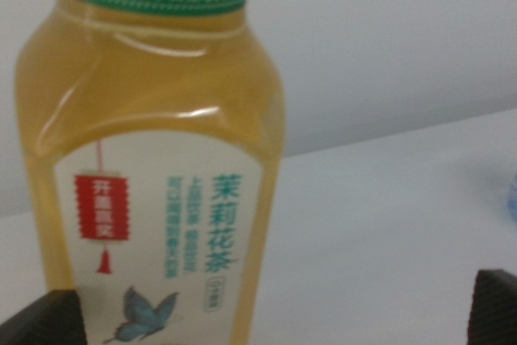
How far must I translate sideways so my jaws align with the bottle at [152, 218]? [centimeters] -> Left by 2.8 cm.
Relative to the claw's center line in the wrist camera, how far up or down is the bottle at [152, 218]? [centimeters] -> Up by 2.5 cm.
